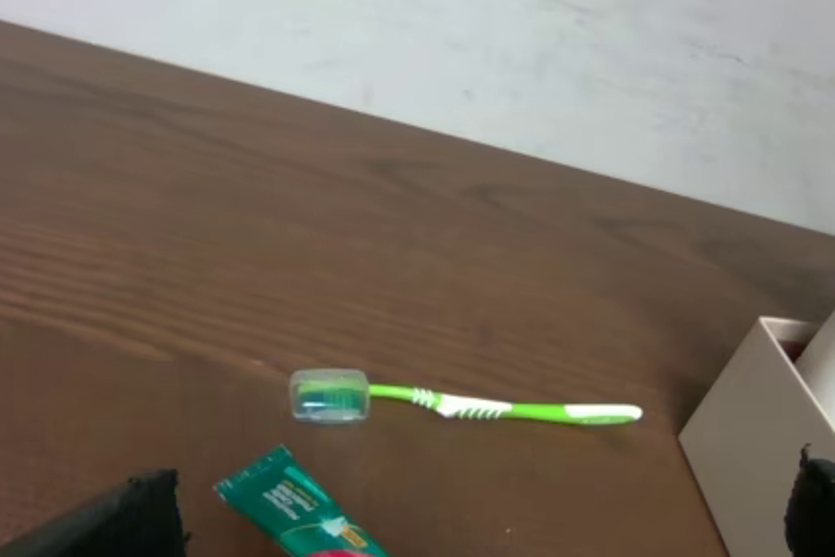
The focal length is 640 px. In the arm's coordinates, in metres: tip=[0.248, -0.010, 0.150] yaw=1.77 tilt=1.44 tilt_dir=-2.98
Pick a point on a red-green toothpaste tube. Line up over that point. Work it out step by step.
Red-green toothpaste tube: pixel (269, 489)
Where the gripper would land: below the image
Error right in the image ≈ -0.041 m
Error up in the image ≈ 0.104 m
Image right, in the arm's axes = (cos(yaw), sin(yaw)) = (cos(1.77), sin(1.77)) = (-0.198, 0.980)
Image up, in the arm's axes = (-sin(yaw), cos(yaw)) = (-0.980, -0.198)
Move = error right × image right + error up × image up = -0.041 × (-0.198, 0.980) + 0.104 × (-0.980, -0.198) = (-0.094, -0.061) m
Goal = tip + move = (0.248, -0.010) + (-0.094, -0.061) = (0.154, -0.071) m
Distance to move = √((-0.094)² + (-0.061)²) = 0.112 m
Lined up already (within 0.02 m)? 0.112 ≥ 0.02, so no
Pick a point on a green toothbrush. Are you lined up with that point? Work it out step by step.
Green toothbrush: pixel (332, 391)
Where the gripper would land: below the image
Error right in the image ≈ -0.026 m
Error up in the image ≈ 0.162 m
Image right, in the arm's axes = (cos(yaw), sin(yaw)) = (cos(1.77), sin(1.77)) = (-0.198, 0.980)
Image up, in the arm's axes = (-sin(yaw), cos(yaw)) = (-0.980, -0.198)
Move = error right × image right + error up × image up = -0.026 × (-0.198, 0.980) + 0.162 × (-0.980, -0.198) = (-0.154, -0.058) m
Goal = tip + move = (0.248, -0.010) + (-0.154, -0.058) = (0.094, -0.068) m
Distance to move = √((-0.154)² + (-0.058)²) = 0.165 m
Lined up (within 0.02 m)? 0.165 ≥ 0.02, so no
